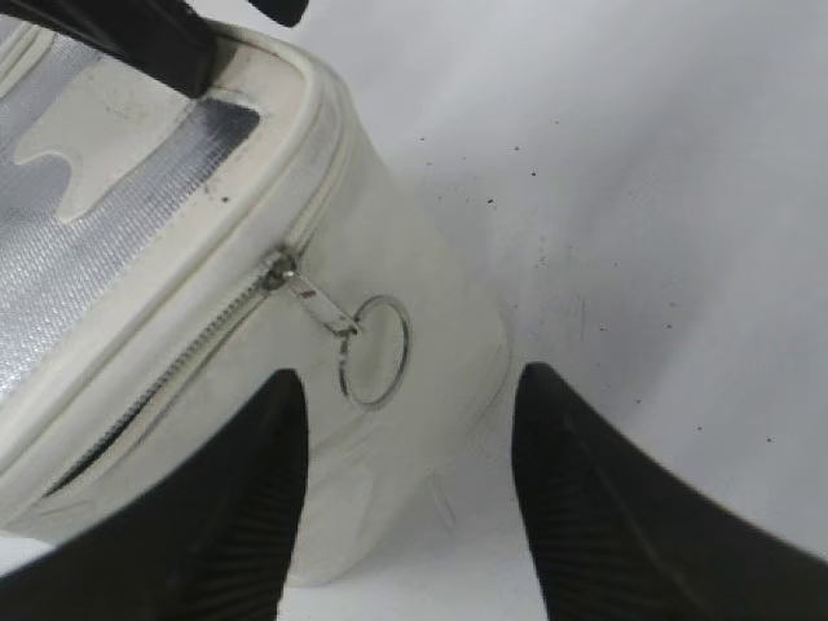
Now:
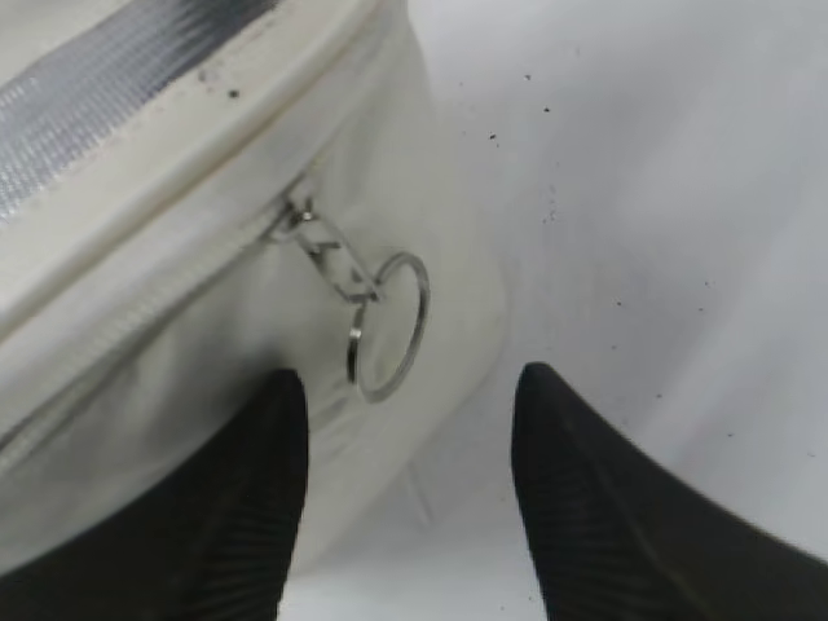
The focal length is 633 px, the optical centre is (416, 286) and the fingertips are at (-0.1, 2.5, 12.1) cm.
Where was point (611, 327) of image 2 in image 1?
[599, 348]
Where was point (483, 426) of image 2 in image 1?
[493, 440]
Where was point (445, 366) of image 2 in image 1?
[452, 388]
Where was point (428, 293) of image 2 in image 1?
[409, 323]
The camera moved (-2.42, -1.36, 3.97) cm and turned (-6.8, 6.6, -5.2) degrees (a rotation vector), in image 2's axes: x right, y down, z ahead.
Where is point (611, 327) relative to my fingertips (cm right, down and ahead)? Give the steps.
Same point in image 1: (599, 348)
Lens distortion: small
Corrected for the turn = (599, 348) rotated by (6.8, -6.6, 5.2) degrees = (519, 285)
Shift in x = 519 − 611 = -92 px
Pixels from centre = 519 − 416 = 103 px
Depth = (focal length × move right − pixels from centre × move ahead) ÷ shift = (633 × (-2.42) − 103 × 3.97) ÷ (-92) = (-1531.86 − 408.91) ÷ (-92) = -1940.77 ÷ (-92) = 21.1 cm
Right of the camera = (x − centre x) × depth ÷ focal length = (611 − 416) × 21.1 ÷ 633 = 6.5 cm
Down from the camera = (y − centre y) × depth ÷ focal length = (327 − 286) × 21.1 ÷ 633 = 1.4 cm
From the fingertips = (right, down, depth) − fingertips = (6.5, 1.4, 21.1) − (-0.1, 2.5, 12.1) = (6.6, -1.1, 9.0) cm
Between the fingers? no
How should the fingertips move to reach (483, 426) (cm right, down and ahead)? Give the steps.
Same point in image 1: (493, 440)
Lens distortion: small
Corrected for the turn = (493, 440) rotated by (6.8, -6.6, 5.2) degrees = (408, 365)
Shift in x = 408 − 483 = -75 px
Pixels from centre = 408 − 416 = -8 px
Depth = (focal length × move right − pixels from centre × move ahead) ÷ shift = (633 × (-2.42) − (-8) × 3.97) ÷ (-75) = (-1531.86 − (-31.76)) ÷ (-75) = -1500.1 ÷ (-75) = 20.0 cm
Right of the camera = (x − centre x) × depth ÷ focal length = (483 − 416) × 20.0 ÷ 633 = 2.1 cm
Down from the camera = (y − centre y) × depth ÷ focal length = (426 − 286) × 20.0 ÷ 633 = 4.4 cm
From the fingertips = (right, down, depth) − fingertips = (2.1, 4.4, 20.0) − (-0.1, 2.5, 12.1) = (2.2, 1.9, 7.9) cm
Between the fingers? no
